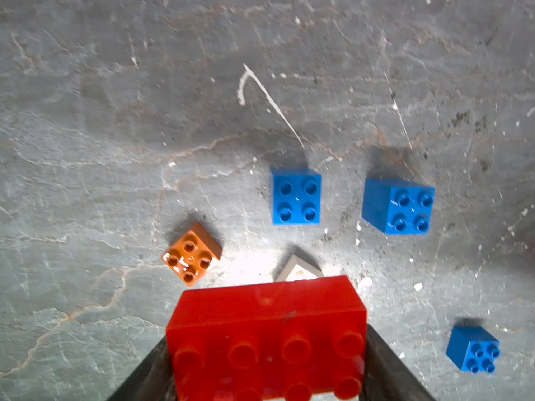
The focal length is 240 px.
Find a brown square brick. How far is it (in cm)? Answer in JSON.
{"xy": [191, 255], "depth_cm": 17.9}
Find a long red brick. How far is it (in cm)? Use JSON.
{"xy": [265, 310], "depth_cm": 7.7}
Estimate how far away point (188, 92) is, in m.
0.172
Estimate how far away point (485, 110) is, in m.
0.192
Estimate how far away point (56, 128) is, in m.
0.170
